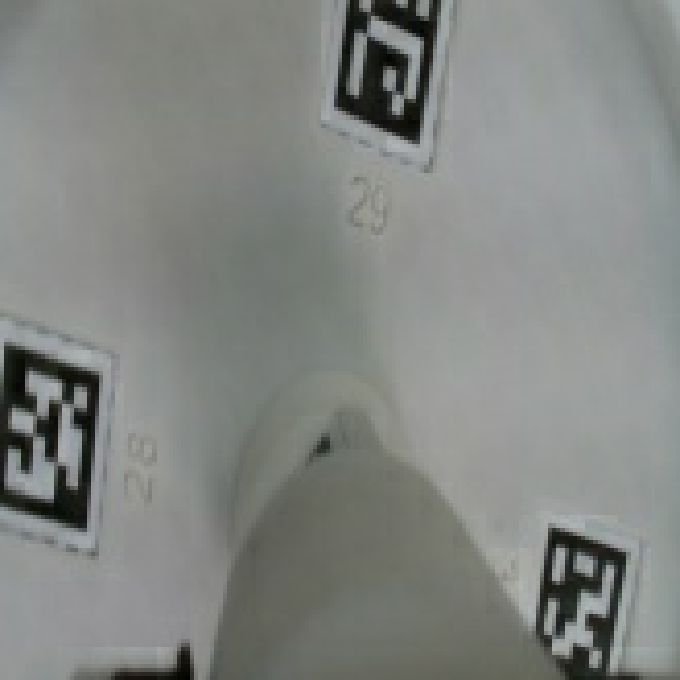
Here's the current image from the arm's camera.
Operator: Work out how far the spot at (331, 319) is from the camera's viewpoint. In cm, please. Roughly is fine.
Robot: 15 cm.
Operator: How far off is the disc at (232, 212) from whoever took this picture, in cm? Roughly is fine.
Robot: 14 cm.
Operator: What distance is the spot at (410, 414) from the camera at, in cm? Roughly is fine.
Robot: 15 cm.
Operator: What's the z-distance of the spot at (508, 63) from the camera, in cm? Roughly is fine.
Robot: 15 cm.
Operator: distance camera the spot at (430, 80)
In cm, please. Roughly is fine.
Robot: 15 cm.
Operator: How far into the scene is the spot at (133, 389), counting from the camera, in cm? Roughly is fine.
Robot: 14 cm.
